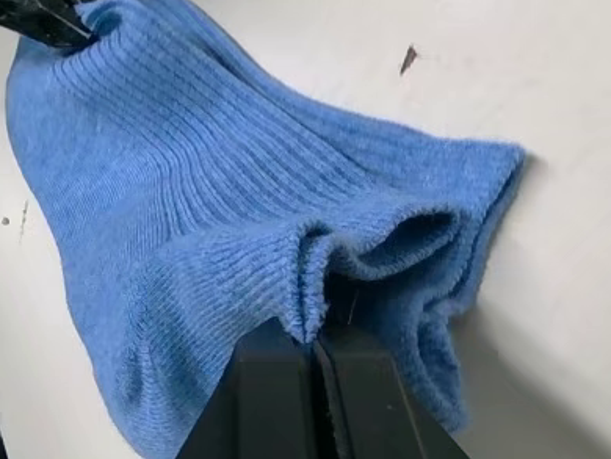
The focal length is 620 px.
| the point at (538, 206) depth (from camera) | 12 cm |
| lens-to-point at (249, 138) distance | 16 cm |
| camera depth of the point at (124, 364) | 12 cm |
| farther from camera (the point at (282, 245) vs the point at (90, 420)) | the point at (90, 420) |
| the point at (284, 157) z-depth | 15 cm |
